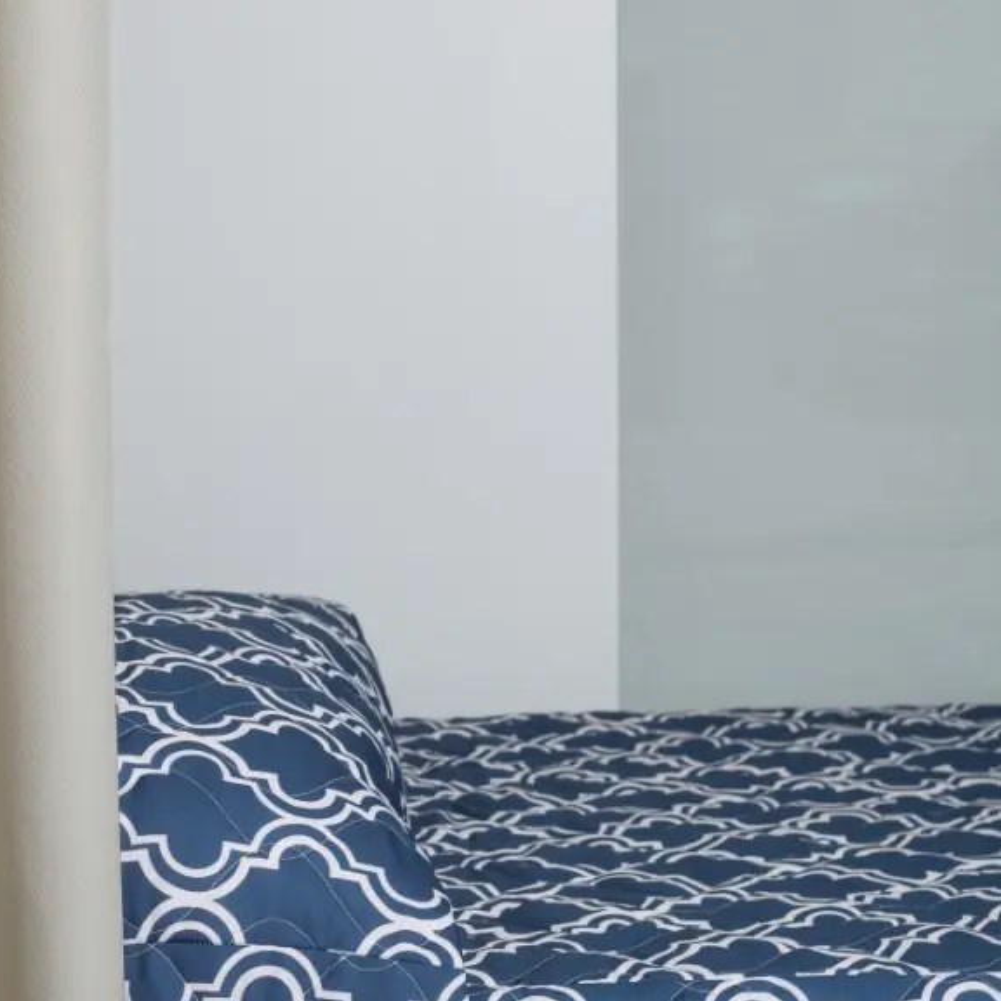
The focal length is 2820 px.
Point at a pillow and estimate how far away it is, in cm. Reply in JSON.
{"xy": [263, 782], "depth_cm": 229.1}
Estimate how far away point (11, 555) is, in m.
1.949
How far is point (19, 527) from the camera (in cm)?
194.2
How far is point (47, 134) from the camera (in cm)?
190.3
